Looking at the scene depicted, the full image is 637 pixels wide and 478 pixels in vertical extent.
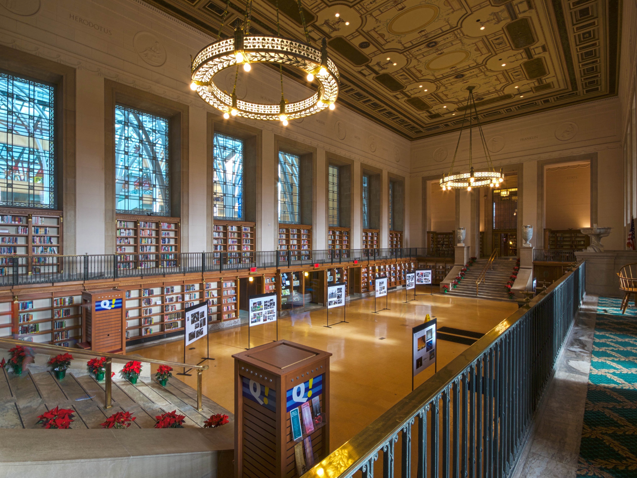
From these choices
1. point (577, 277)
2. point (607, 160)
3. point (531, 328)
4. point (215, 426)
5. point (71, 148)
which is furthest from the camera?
point (607, 160)

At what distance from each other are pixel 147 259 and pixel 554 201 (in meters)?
24.4

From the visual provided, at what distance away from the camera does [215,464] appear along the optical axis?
13.3ft

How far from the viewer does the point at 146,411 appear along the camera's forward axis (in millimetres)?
5222

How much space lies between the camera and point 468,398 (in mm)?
1578

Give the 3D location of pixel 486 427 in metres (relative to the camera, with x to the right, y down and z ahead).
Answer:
(0.88, 1.00, 1.78)

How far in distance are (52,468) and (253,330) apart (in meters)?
8.08

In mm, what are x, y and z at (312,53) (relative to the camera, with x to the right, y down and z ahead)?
(-112, -3135, 5569)

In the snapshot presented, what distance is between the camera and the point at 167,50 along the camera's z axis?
1104 cm

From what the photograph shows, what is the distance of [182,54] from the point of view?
11.5 m

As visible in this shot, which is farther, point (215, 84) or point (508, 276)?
point (508, 276)

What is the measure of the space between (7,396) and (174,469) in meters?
3.02

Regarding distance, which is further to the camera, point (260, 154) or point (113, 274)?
point (260, 154)

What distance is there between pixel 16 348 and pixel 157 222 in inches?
237

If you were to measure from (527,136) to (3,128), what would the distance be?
78.4 feet

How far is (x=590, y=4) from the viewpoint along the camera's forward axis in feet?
36.5

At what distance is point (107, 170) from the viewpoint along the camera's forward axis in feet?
31.6

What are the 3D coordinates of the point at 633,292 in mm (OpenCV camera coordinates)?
(5329, 902, 5780)

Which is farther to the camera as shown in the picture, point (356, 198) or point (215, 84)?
point (356, 198)

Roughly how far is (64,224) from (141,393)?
5671 mm

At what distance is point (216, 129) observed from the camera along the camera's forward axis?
43.3 feet

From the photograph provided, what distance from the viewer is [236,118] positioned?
1314 centimetres

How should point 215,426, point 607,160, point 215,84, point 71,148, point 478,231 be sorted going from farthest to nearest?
point 478,231
point 607,160
point 215,84
point 71,148
point 215,426
